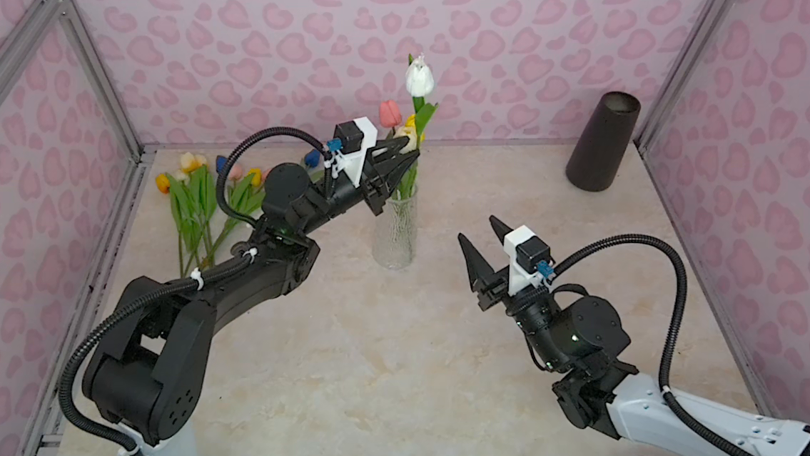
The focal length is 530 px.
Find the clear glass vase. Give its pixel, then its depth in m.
(395, 241), 1.012 m
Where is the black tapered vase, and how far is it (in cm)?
(608, 128), 103.4 cm
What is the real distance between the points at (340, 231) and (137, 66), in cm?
53.4
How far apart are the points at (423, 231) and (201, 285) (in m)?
0.616
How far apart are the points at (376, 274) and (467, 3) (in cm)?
53.8
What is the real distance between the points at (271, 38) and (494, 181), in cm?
56.0
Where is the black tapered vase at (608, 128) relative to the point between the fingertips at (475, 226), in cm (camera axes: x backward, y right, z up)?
-29.4, 32.0, 17.0
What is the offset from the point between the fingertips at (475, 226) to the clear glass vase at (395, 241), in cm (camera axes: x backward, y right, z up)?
-27.2, -9.5, -4.8
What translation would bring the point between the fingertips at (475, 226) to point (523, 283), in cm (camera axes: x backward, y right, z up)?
6.6, 4.6, -6.8
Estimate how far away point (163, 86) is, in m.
1.136
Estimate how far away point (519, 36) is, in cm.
106.4
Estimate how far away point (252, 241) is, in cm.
69.3
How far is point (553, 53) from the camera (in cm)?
109.3
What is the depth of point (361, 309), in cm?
97.4
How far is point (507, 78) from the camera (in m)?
1.129
